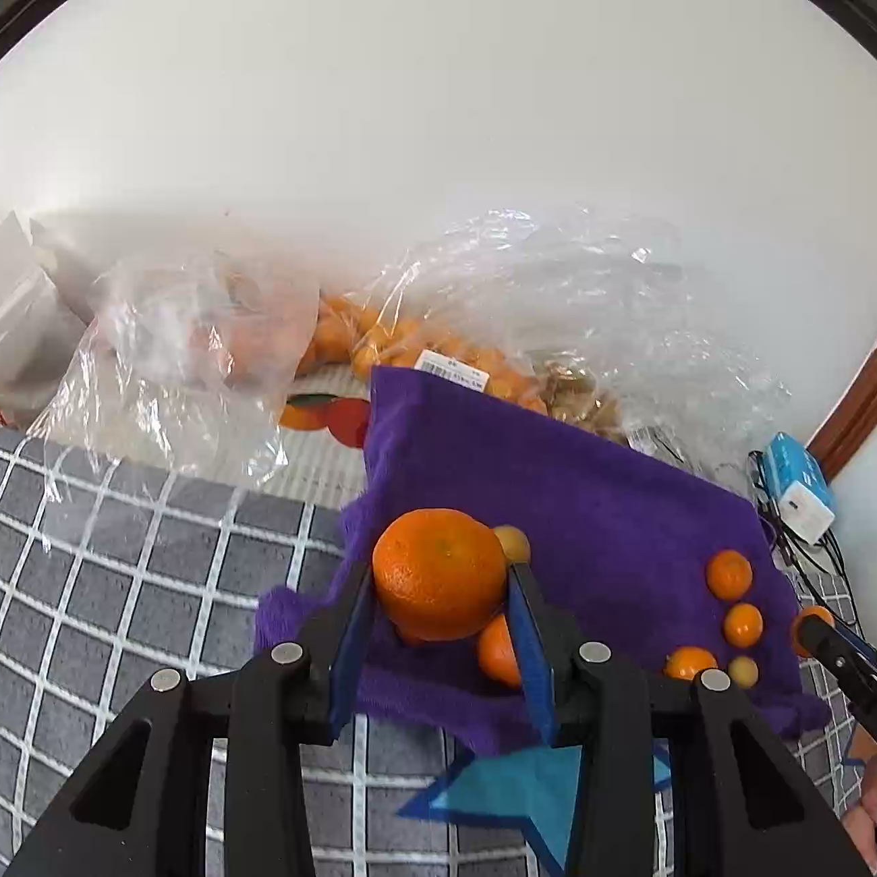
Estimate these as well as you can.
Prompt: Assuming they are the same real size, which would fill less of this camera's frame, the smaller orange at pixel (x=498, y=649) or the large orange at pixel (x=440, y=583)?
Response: the smaller orange

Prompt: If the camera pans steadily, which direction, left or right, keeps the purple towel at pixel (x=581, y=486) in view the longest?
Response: right

